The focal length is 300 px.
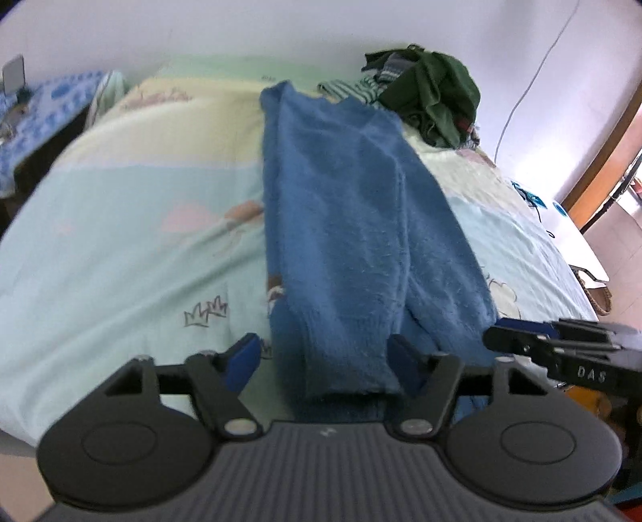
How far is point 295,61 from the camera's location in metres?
0.642

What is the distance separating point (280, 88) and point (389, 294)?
0.393 m

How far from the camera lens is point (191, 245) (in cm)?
21.8

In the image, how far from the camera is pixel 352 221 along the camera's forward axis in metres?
0.258

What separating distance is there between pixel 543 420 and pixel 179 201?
0.942ft

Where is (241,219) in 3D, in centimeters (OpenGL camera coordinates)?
(-7.7, 3.9, -24.9)

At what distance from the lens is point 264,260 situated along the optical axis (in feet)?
0.743

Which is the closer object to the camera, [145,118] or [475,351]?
[475,351]

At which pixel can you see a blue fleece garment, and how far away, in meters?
(349, 225), 0.254 meters

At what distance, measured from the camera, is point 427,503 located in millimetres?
39

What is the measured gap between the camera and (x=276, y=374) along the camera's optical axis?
0.172 metres

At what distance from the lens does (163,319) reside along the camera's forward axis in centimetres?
17.3

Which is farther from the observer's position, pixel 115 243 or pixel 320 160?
pixel 320 160

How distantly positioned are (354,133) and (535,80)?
87.4 centimetres

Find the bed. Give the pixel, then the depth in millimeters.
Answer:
(120,249), 194 millimeters

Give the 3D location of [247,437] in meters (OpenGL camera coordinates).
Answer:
(-0.019, -0.039, -0.057)

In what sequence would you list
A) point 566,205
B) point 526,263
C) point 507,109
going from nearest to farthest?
point 526,263, point 507,109, point 566,205

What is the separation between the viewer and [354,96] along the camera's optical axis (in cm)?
52.5

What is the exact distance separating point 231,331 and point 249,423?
0.129m
